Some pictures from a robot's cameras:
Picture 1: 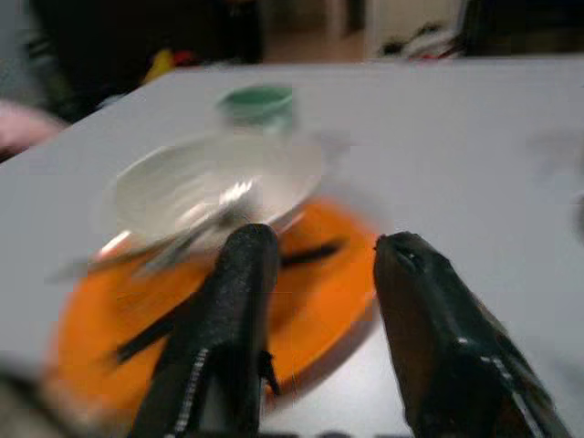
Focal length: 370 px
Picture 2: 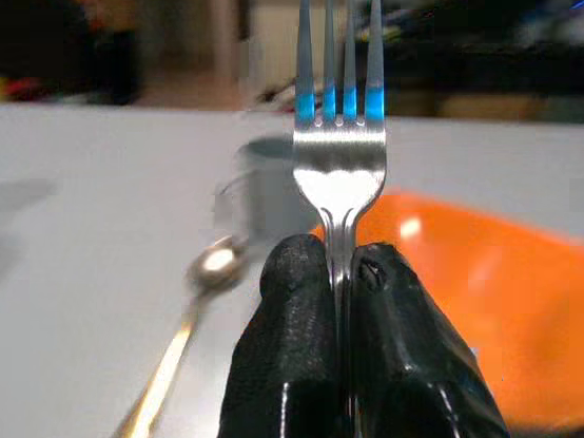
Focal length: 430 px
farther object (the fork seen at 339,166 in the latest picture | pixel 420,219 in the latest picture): Pixel 420,219 in the latest picture.
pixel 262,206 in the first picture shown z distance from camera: 11 in.
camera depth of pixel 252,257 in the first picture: 3 in.
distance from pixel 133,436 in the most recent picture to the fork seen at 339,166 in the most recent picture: 7 in.
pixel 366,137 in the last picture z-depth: 5 in.
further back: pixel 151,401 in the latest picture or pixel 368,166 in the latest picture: Pixel 151,401 in the latest picture.
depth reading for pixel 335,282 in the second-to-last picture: 10 in.
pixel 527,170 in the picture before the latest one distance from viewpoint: 14 in.
